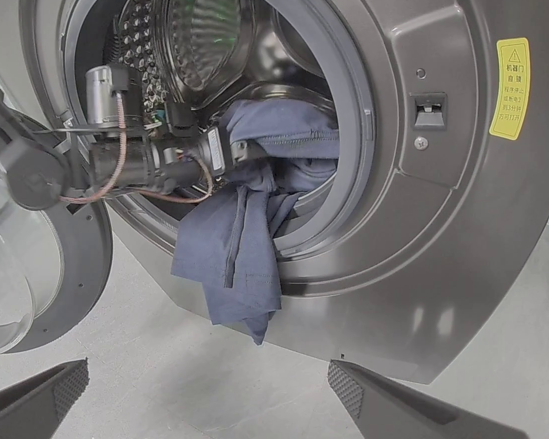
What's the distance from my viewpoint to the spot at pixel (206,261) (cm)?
28.5 cm
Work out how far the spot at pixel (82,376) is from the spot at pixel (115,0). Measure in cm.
29.0 cm
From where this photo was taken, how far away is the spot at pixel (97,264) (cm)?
34.6 cm
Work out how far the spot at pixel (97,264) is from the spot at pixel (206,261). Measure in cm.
21.4 cm
